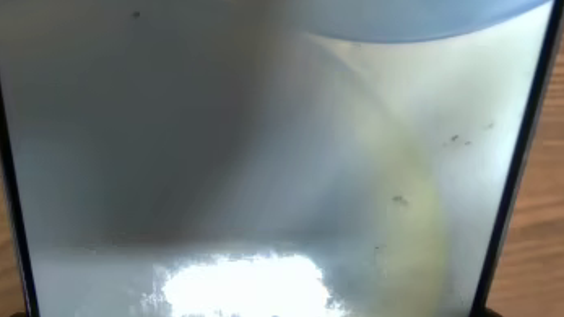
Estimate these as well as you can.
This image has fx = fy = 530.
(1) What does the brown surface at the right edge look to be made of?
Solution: Wood, or a wood-look laminate.
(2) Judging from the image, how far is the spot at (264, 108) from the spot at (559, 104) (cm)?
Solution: approx. 24.1 centimeters
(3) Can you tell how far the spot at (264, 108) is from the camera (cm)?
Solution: approx. 7.7 centimeters
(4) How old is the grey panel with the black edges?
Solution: Can't tell its age from a photo.
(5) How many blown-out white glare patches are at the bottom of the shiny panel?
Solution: There's one big glare patch there.
